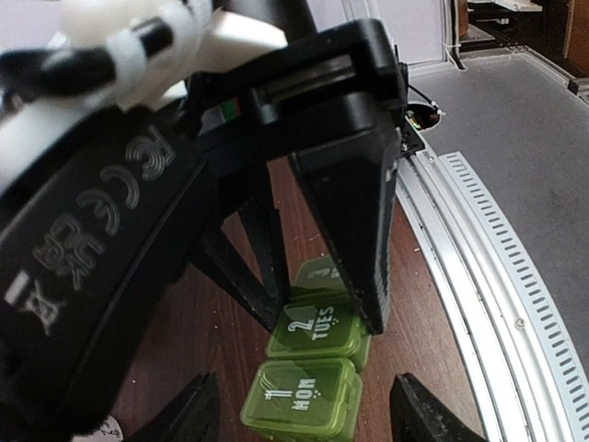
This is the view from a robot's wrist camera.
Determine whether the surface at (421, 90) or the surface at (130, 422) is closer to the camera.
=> the surface at (130, 422)
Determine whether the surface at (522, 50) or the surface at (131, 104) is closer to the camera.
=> the surface at (131, 104)
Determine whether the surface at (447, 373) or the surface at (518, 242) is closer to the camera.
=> the surface at (447, 373)
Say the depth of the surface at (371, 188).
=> 7.3 centimetres
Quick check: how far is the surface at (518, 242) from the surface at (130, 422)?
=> 55.3 centimetres
